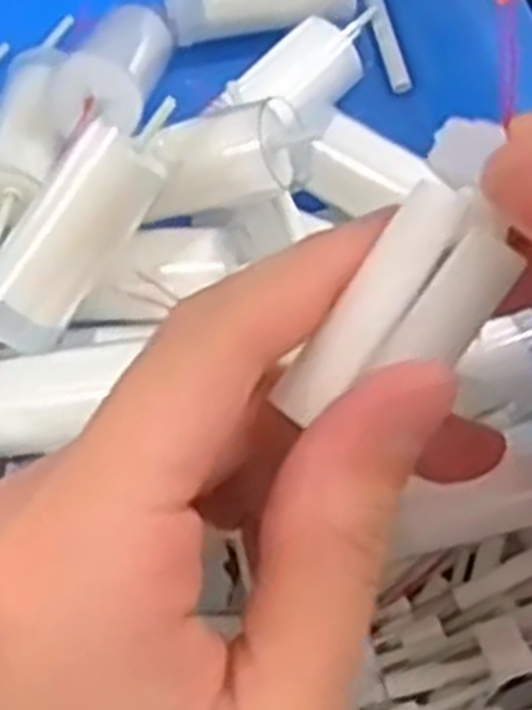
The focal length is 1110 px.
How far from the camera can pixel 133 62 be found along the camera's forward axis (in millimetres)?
278

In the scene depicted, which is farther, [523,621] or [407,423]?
[523,621]

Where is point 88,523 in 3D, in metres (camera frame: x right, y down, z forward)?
(-0.021, 0.020, 0.133)

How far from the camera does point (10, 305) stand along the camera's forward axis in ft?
0.74

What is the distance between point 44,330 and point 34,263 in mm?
15

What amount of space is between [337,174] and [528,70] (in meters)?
0.05

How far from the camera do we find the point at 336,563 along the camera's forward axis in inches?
5.85

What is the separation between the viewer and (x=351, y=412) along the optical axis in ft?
0.50

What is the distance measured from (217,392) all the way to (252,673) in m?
0.04

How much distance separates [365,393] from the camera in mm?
152

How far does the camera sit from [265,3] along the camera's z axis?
0.929ft

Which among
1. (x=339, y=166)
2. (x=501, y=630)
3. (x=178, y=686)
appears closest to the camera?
(x=178, y=686)

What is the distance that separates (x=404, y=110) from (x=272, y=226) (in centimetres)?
6.3

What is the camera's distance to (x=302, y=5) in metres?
0.28

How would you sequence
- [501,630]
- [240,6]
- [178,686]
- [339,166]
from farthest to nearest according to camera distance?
[240,6]
[339,166]
[501,630]
[178,686]

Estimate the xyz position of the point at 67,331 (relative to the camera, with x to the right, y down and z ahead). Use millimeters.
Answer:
(-44, -5, 244)

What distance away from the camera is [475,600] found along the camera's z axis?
0.23m

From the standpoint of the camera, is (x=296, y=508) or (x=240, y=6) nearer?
(x=296, y=508)

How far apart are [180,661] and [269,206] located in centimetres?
13.3

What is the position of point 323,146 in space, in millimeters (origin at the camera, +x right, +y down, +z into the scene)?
(13, -48, 256)

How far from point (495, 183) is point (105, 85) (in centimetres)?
11.7

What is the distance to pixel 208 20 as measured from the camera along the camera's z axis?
281mm

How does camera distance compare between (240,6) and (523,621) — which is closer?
(523,621)
